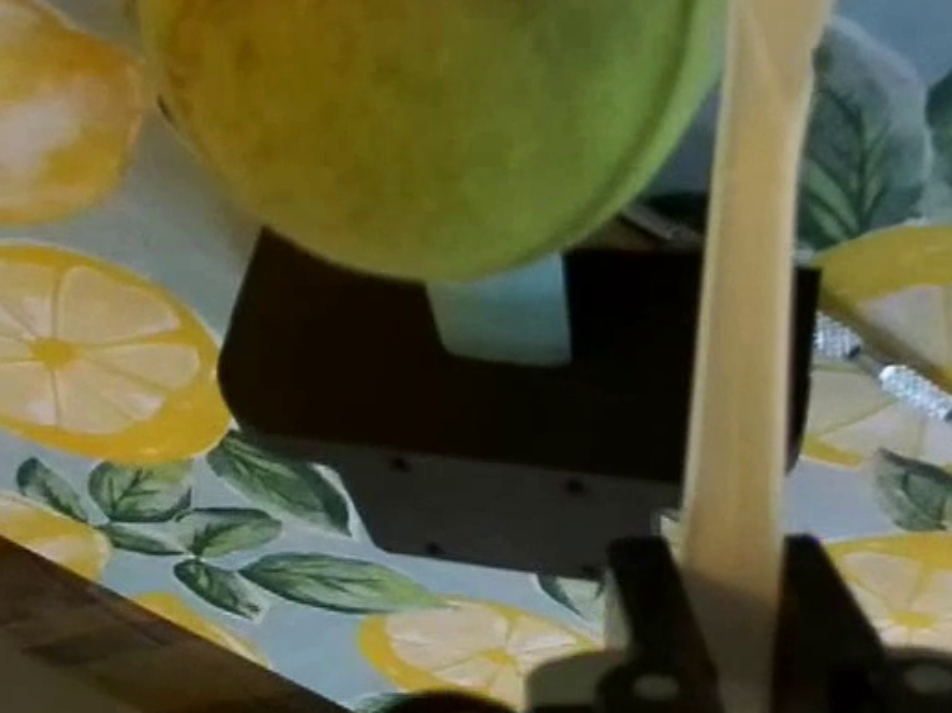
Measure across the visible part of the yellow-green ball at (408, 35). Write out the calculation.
Physical span ≈ 6.3 cm
Endpoints: (141, 35), (721, 35)
Apparent span = 721 - 141 = 580 px
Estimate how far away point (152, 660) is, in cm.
121.0
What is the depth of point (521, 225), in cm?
15.0
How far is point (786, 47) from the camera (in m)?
0.144
